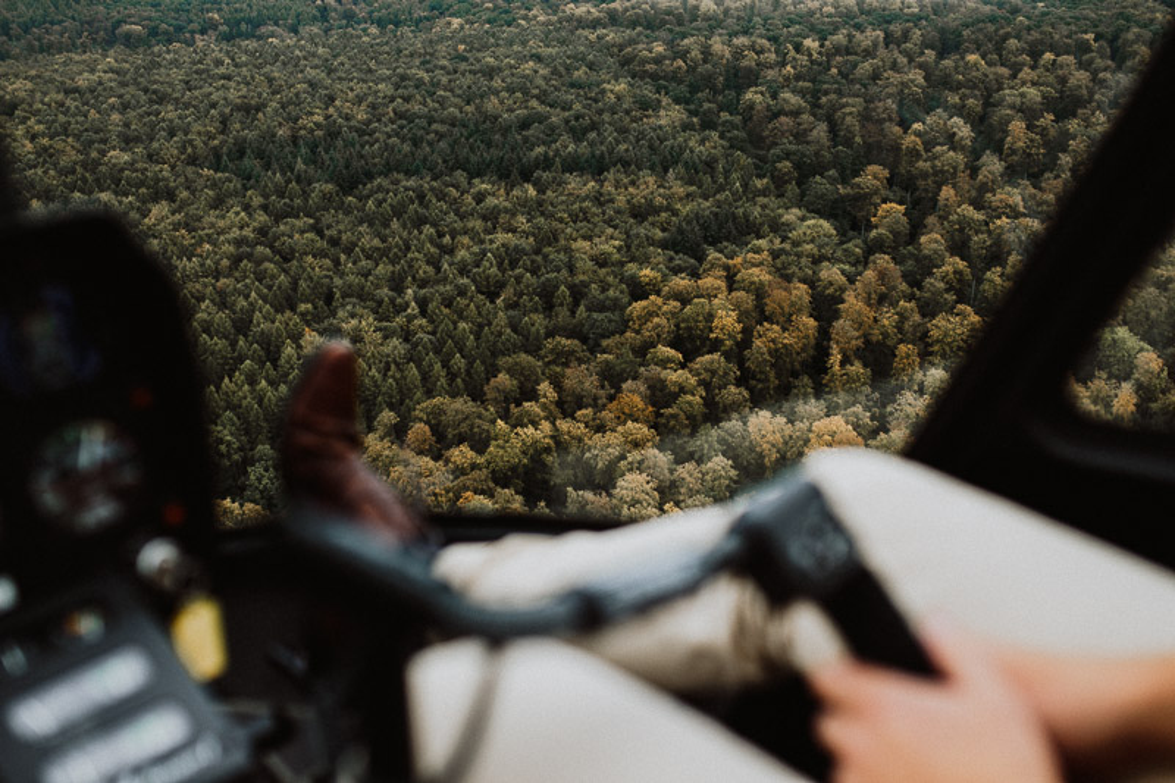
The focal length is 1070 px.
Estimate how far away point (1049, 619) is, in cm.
87.9
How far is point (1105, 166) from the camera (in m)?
1.13
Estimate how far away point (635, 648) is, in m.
0.88
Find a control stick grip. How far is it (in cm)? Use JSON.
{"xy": [824, 573], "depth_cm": 64.3}
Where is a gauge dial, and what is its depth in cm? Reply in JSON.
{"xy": [87, 476], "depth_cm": 76.8}
